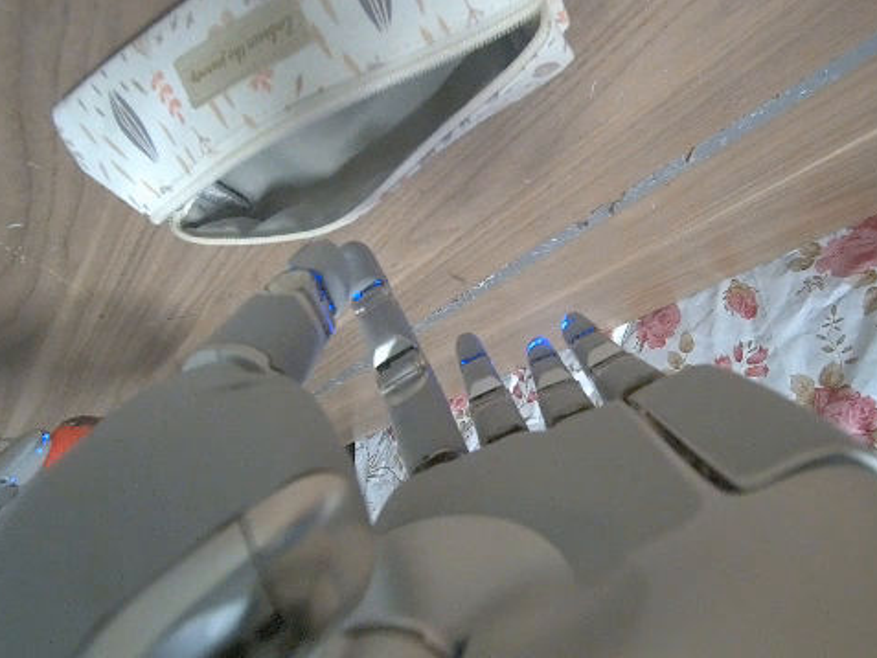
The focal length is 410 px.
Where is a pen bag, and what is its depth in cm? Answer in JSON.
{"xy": [341, 98], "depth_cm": 14.0}
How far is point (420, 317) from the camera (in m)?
0.409
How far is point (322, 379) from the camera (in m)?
0.513
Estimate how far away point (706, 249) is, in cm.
40.2
